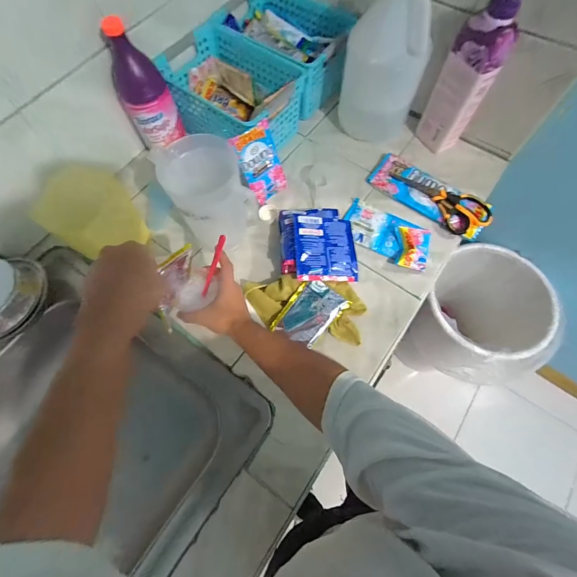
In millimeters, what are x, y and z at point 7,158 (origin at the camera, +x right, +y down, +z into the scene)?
(-446, -207, 502)

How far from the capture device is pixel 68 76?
0.52m

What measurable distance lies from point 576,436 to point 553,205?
0.89m

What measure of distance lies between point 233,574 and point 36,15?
0.83 m

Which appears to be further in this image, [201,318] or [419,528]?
[201,318]

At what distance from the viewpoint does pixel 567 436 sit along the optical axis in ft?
3.94

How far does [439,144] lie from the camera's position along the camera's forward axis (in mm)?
662

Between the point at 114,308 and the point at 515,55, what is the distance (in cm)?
76.2

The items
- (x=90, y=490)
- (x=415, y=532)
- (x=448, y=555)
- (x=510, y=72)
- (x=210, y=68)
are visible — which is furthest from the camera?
(x=210, y=68)

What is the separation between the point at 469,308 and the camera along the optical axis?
1.02 metres

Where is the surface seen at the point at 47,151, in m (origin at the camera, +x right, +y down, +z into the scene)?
(-0.412, -0.235, 0.541)

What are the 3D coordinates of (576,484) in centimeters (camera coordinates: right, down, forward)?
(111.4, 75.8, 122.3)

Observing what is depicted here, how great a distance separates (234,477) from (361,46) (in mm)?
746

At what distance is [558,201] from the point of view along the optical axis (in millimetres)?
1229

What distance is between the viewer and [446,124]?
24.62 inches

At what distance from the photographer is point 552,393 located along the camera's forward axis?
1.20 m

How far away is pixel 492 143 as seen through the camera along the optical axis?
68.3 centimetres

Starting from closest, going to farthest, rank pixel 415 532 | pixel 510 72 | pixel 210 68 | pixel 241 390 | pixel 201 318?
pixel 415 532 < pixel 201 318 < pixel 241 390 < pixel 510 72 < pixel 210 68

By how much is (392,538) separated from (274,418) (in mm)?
296

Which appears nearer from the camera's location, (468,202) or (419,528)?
(419,528)

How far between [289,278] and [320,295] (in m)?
0.06

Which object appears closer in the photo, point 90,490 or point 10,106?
point 90,490

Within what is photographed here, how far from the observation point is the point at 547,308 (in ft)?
2.62
